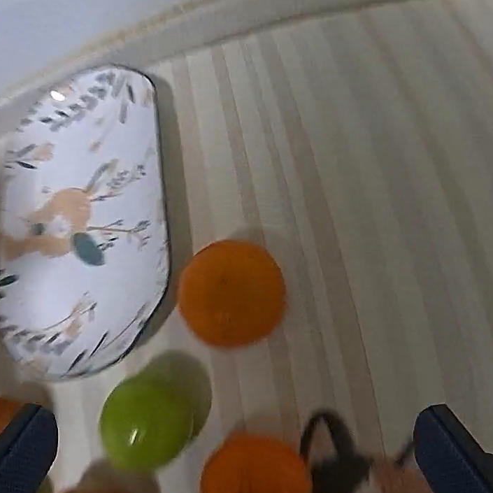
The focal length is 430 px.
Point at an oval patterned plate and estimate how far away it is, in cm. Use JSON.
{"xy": [83, 261], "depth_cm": 32.2}
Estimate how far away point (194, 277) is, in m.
0.261
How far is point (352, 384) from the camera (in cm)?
25.3
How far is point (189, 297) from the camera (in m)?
0.257
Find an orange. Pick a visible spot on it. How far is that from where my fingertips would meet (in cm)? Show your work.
Where the fingertips would meet: at (237, 404), depth ≈ 12.9 cm
Orange: at (231, 287), depth ≈ 25.1 cm
Ahead = object depth − fingertip depth = 25.1 − 12.9 = 12.2 cm
Right of the fingertips ≈ -0.3 cm
Down from the fingertips ≈ -3.5 cm
Total distance = √(ahead² + right² + down²) = √(12.2² + (-0.3)² + (-3.5)²) = 12.7 cm
